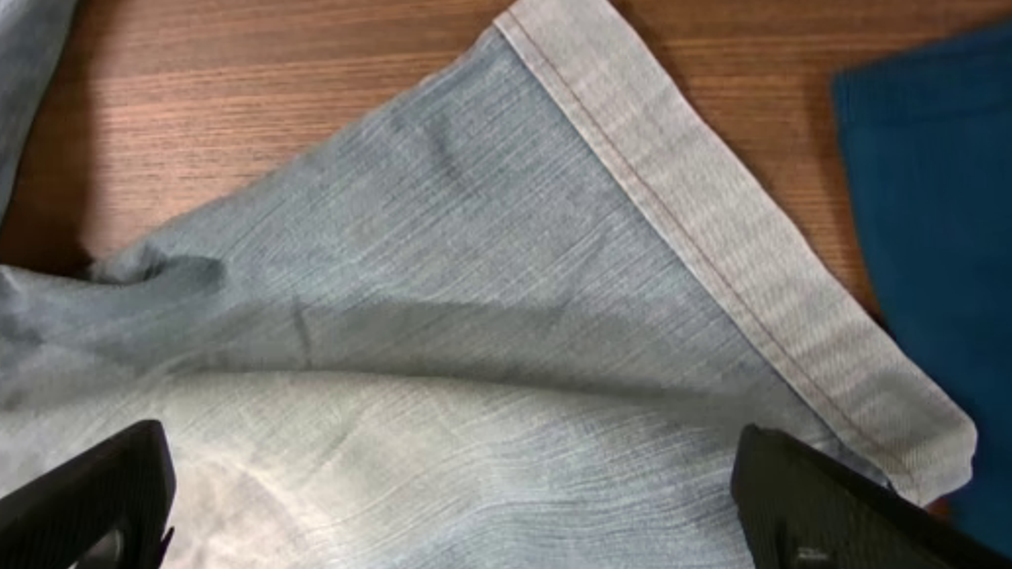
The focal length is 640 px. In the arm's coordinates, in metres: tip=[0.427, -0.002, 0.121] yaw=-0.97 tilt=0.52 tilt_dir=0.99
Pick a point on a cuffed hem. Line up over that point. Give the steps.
Cuffed hem: at (740, 246)
Going straight down, the gripper lands at: (549, 339)
Gap right in the picture ≈ 0.064 m
Gap up in the picture ≈ 0.033 m
Picture right, in the arm's axes = (cos(yaw), sin(yaw)) = (cos(-0.97), sin(-0.97)) = (0.565, -0.825)
Picture up, in the arm's axes = (-sin(yaw), cos(yaw)) = (0.825, 0.565)
Move = gap right × picture right + gap up × picture up = 0.064 × (0.565, -0.825) + 0.033 × (0.825, 0.565) = (0.063, -0.034) m
Goal = tip + move = (0.427, -0.002) + (0.063, -0.034) = (0.490, -0.036) m
Length of the move = √(0.063² + (-0.034)²) = 0.072 m
Lined up before moving (within 0.02 m)? 0.072 ≥ 0.02, so no
